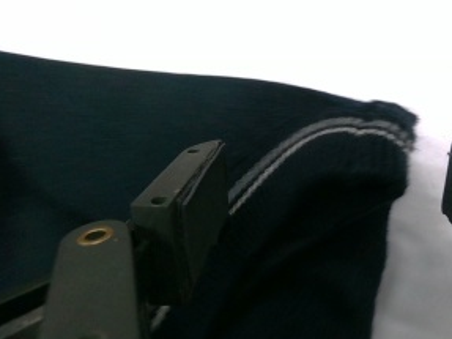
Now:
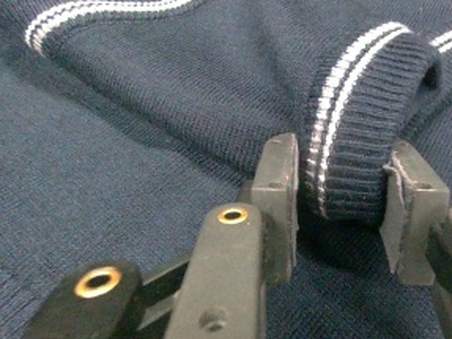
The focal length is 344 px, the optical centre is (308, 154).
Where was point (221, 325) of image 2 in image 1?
on the gripper
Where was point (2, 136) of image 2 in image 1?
out of view
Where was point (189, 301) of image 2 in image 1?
on the gripper
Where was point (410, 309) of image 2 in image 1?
out of view
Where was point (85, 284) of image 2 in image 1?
on the gripper
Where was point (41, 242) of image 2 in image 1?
out of view
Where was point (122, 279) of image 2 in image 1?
on the gripper
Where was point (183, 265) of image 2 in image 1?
on the gripper
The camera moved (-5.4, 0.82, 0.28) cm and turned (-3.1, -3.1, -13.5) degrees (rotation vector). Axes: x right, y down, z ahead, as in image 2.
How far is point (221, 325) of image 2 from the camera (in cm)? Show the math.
Same point in image 1: it moves with the camera, so can't triangulate
Estimated depth: about 4.8 cm
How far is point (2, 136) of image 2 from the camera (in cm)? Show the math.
Same point in image 1: out of view, so can't triangulate
Estimated depth: about 15.4 cm
